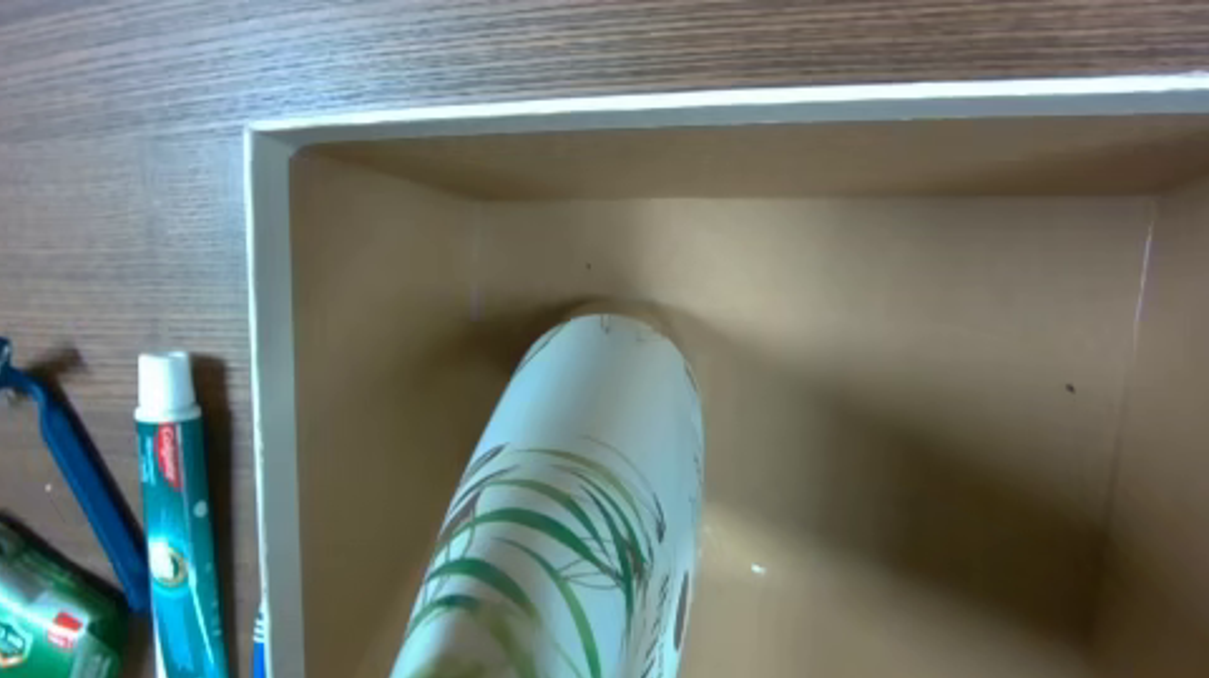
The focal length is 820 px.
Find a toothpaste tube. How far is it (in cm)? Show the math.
Pixel: (194, 676)
Edges: (146, 542), (211, 535)
Size in the image = √((211 − 146)² + (542 − 535)²) = 65 px
True size ≈ 2.3 cm
Depth = focal length × true size ÷ size in the image = 820 × 2.3 ÷ 65 = 29.0 cm
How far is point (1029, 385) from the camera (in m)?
0.210
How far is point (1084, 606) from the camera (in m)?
0.214
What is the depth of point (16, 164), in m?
0.314
